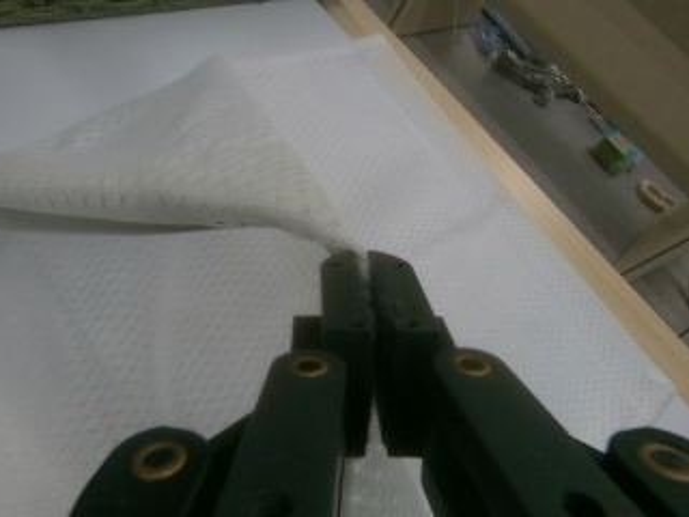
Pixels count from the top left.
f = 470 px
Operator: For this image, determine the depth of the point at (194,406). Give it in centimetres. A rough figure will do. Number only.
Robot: 22
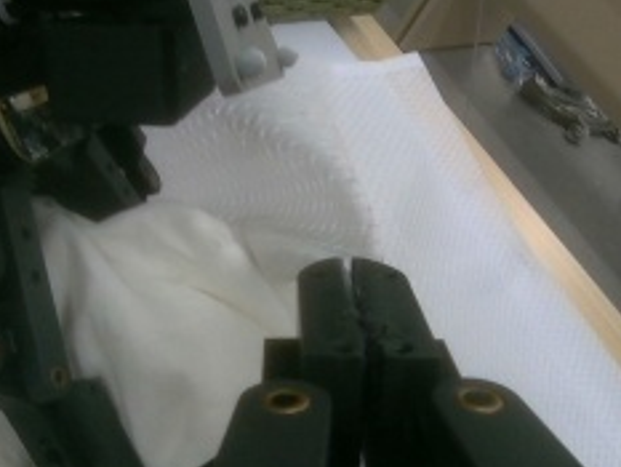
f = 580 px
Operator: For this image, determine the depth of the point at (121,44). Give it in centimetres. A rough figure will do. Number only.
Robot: 12
